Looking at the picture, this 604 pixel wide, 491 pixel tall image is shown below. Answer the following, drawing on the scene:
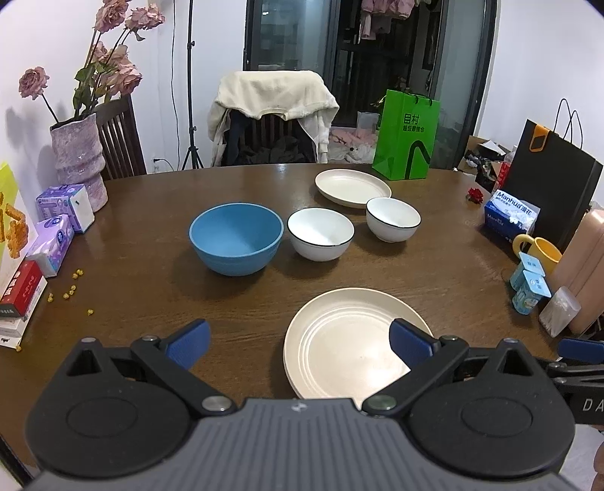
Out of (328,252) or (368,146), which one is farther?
(368,146)

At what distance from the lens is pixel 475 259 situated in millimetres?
541

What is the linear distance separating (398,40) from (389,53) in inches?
11.09

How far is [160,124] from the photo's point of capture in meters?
1.523

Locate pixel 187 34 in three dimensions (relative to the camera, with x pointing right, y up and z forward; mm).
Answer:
(-688, 1320, 1227)

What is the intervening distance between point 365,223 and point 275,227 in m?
0.235

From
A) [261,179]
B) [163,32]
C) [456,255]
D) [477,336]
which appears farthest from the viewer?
[163,32]

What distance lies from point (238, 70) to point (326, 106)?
79.1 cm

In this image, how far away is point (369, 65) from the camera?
335.9cm

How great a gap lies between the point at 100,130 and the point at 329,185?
0.811 meters

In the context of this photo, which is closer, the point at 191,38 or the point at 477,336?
the point at 477,336

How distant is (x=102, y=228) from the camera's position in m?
0.521

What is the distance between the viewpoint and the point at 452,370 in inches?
2.96

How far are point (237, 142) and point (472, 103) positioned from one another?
95.79 inches

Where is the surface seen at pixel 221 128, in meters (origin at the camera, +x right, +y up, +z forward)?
(-0.410, 0.639, 1.322)

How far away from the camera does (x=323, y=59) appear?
1.792 meters

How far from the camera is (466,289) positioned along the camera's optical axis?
0.467m

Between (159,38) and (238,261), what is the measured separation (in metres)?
1.742

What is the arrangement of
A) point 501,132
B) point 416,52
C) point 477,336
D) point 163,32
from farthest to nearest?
point 416,52 > point 501,132 > point 163,32 > point 477,336

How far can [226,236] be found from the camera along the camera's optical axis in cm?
48.9

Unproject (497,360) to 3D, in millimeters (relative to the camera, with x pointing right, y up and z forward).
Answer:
(64, -36, 70)

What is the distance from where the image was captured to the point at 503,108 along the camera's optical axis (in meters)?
2.080

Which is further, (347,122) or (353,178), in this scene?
(347,122)
